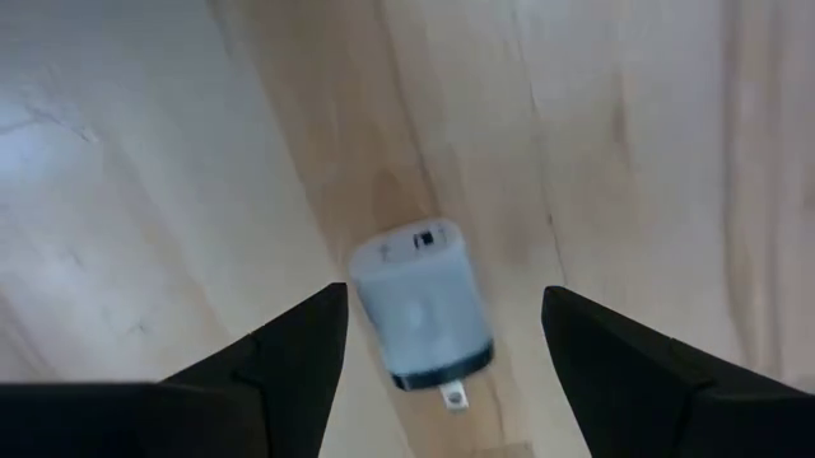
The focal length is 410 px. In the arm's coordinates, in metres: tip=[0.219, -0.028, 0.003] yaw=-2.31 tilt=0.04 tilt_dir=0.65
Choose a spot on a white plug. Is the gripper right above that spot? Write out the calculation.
White plug: pixel (420, 307)
Spot straight below the gripper: (447, 300)
Error right in the image ≈ -0.007 m
Error up in the image ≈ 0.005 m
Image right, in the arm's axes = (cos(yaw), sin(yaw)) = (cos(-2.31), sin(-2.31)) = (-0.674, -0.739)
Image up, in the arm's axes = (-sin(yaw), cos(yaw)) = (0.739, -0.674)
Move = error right × image right + error up × image up = -0.007 × (-0.674, -0.739) + 0.005 × (0.739, -0.674) = (0.008, 0.002) m
New position = tip + move = (0.219, -0.028) + (0.008, 0.002) = (0.227, -0.026) m
Distance to move = √(0.008² + 0.002²) = 0.008 m
Lined up (within 0.02 m)? 0.008 < 0.02, so yes
